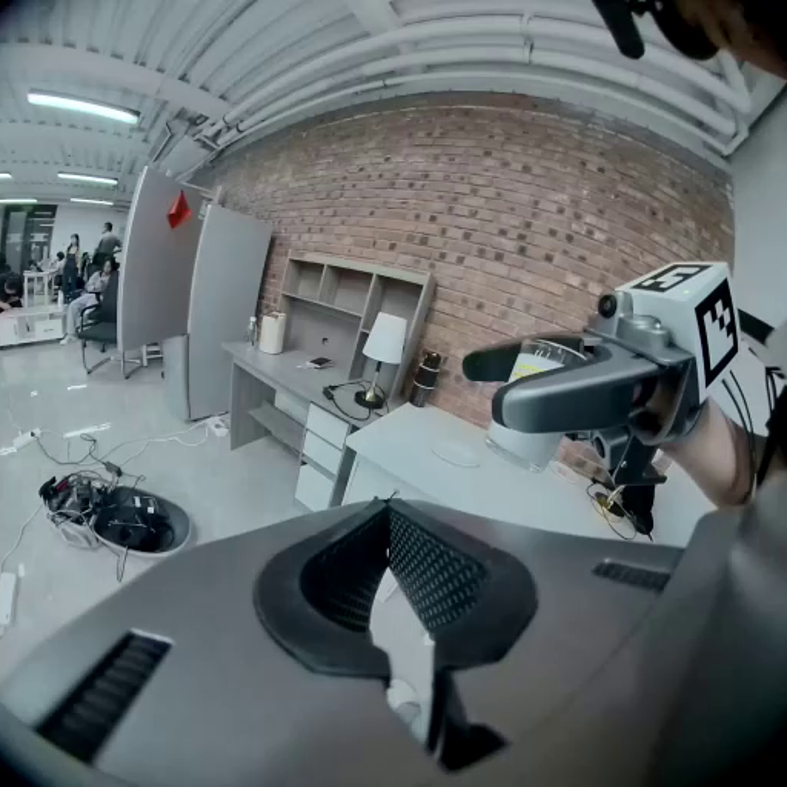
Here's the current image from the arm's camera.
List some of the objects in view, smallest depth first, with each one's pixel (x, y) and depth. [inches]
white table lamp: [385, 343], 34.2 in
black cylindrical bottle: [426, 375], 40.0 in
white paper towel roll: [272, 328], 46.3 in
gray partition panel: [232, 248], 47.8 in
gray desk with shelves: [282, 398], 58.8 in

